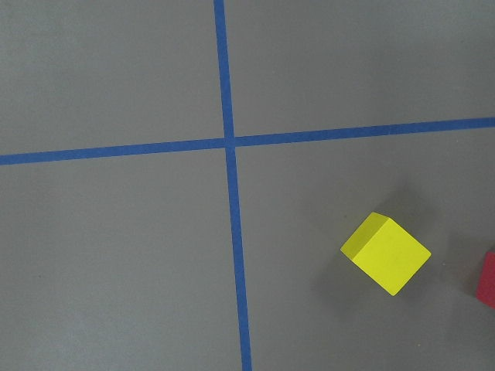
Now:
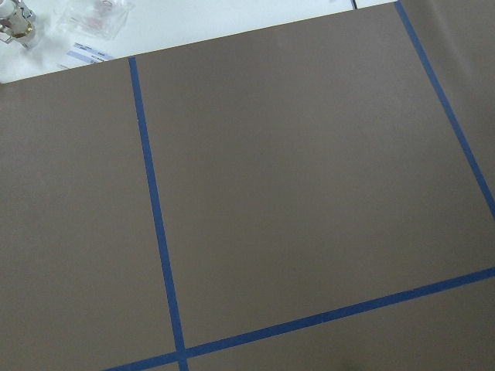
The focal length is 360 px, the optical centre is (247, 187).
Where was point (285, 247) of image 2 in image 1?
[365, 43]
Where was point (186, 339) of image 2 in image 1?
[236, 127]
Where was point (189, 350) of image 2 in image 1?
[239, 139]
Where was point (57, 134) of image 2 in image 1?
out of view
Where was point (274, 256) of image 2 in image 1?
[350, 52]
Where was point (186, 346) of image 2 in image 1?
[236, 134]
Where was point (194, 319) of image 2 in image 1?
[248, 108]
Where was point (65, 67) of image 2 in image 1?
out of view
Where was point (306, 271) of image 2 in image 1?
[384, 75]
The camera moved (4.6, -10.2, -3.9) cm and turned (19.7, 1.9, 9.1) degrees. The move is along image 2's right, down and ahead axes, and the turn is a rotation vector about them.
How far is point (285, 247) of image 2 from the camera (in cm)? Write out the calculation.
Match in image 1: (365, 43)
Lens distortion: small
Corrected for the turn = (365, 43) rotated by (-19.7, -1.9, -9.1) degrees = (331, 160)
Shift in y = 160 - 247 = -87 px
Pixels from centre = 160 - 187 = -27 px
Depth = (focal length × move down - pixels from centre × move ahead) / shift = (360 × (-10.2) - (-27) × (-3.9)) / (-87) = (-3672 - 105.3) / (-87) = -3777.3 / (-87) = 43.4 cm
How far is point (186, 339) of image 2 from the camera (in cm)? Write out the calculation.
Match in image 1: (236, 127)
Lens distortion: small
Corrected for the turn = (236, 127) rotated by (-19.7, -1.9, -9.1) degrees = (224, 255)
Shift in y = 255 - 339 = -84 px
Pixels from centre = 255 - 187 = 68 px
Depth = (focal length × move down - pixels from centre × move ahead) / shift = (360 × (-10.2) - 68 × (-3.9)) / (-84) = (-3672 - (-265.2)) / (-84) = -3406.8 / (-84) = 40.6 cm
